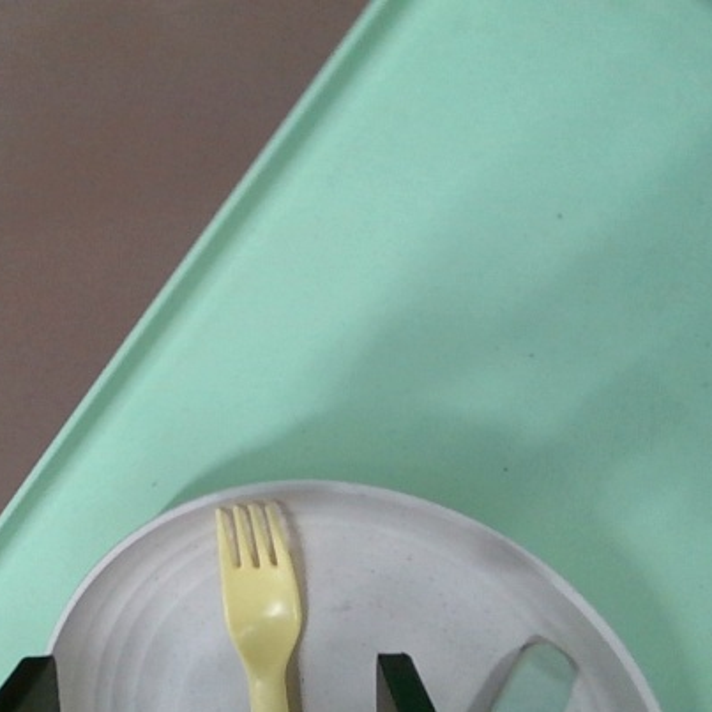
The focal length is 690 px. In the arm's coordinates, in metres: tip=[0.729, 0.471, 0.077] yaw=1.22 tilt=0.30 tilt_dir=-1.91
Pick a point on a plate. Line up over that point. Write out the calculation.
Plate: at (405, 575)
Where the gripper would land: (279, 592)
Offset right in the picture ≈ 0.038 m
Offset up in the picture ≈ 0.006 m
Picture right, in the arm's axes = (cos(yaw), sin(yaw)) = (cos(1.22), sin(1.22)) = (0.344, 0.939)
Picture up, in the arm's axes = (-sin(yaw), cos(yaw)) = (-0.939, 0.344)
Move = offset right × picture right + offset up × picture up = 0.038 × (0.344, 0.939) + 0.006 × (-0.939, 0.344) = (0.007, 0.038) m
Goal = tip + move = (0.729, 0.471) + (0.007, 0.038) = (0.736, 0.509) m
Distance to move = √(0.007² + 0.038²) = 0.039 m
Lined up before the move (within 0.02 m)? 0.039 ≥ 0.02, so no
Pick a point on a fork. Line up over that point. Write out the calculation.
Fork: at (260, 582)
Where the gripper would land: (279, 592)
Offset right in the picture ≈ -0.006 m
Offset up in the picture ≈ 0.003 m
Picture right, in the arm's axes = (cos(yaw), sin(yaw)) = (cos(1.22), sin(1.22)) = (0.344, 0.939)
Picture up, in the arm's axes = (-sin(yaw), cos(yaw)) = (-0.939, 0.344)
Move = offset right × picture right + offset up × picture up = -0.006 × (0.344, 0.939) + 0.003 × (-0.939, 0.344) = (-0.005, -0.005) m
Goal = tip + move = (0.729, 0.471) + (-0.005, -0.005) = (0.724, 0.466) m
Distance to move = √((-0.005)² + (-0.005)²) = 0.007 m
Lined up before the move (within 0.02 m)? 0.007 < 0.02, so yes
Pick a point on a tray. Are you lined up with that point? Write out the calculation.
Tray: at (507, 287)
Where the gripper would land: (279, 592)
Offset right in the picture ≈ 0.067 m
Offset up in the picture ≈ 0.095 m
Picture right, in the arm's axes = (cos(yaw), sin(yaw)) = (cos(1.22), sin(1.22)) = (0.344, 0.939)
Picture up, in the arm's axes = (-sin(yaw), cos(yaw)) = (-0.939, 0.344)
Move = offset right × picture right + offset up × picture up = 0.067 × (0.344, 0.939) + 0.095 × (-0.939, 0.344) = (-0.066, 0.096) m
Goal = tip + move = (0.729, 0.471) + (-0.066, 0.096) = (0.663, 0.567) m
Distance to move = √((-0.066)² + 0.096²) = 0.116 m
Lined up (within 0.02 m)? 0.116 ≥ 0.02, so no
